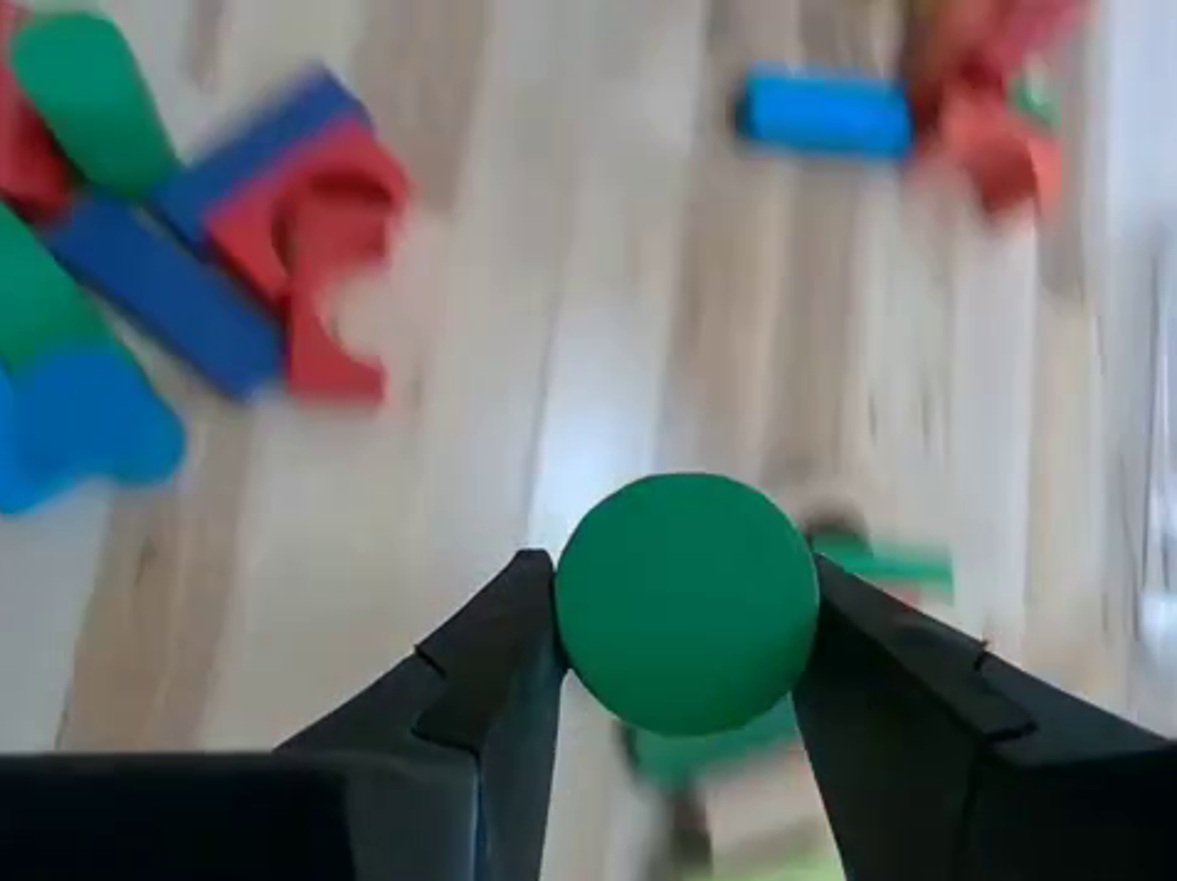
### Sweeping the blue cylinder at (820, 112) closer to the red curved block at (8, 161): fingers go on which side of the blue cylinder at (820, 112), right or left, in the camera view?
right

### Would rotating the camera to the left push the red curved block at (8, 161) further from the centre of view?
no

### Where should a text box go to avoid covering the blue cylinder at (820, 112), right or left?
left

